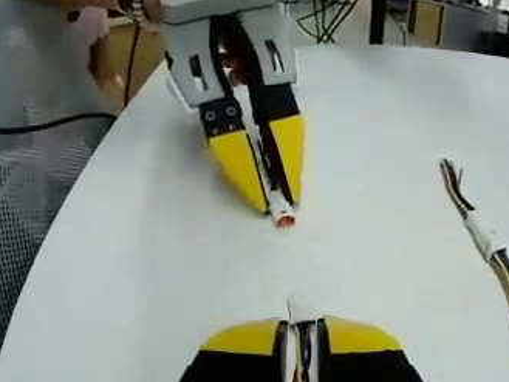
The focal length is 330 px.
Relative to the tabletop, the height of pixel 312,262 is 0.000 m.
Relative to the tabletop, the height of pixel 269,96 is 0.054 m.
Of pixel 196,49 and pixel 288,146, pixel 196,49 is higher.
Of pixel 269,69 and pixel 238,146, pixel 269,69 is higher.
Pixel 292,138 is 0.034 m above the tabletop.
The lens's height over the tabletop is 0.119 m.
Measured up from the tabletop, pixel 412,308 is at 0.000 m.
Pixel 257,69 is 0.067 m above the tabletop.
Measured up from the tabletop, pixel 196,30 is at 0.093 m.
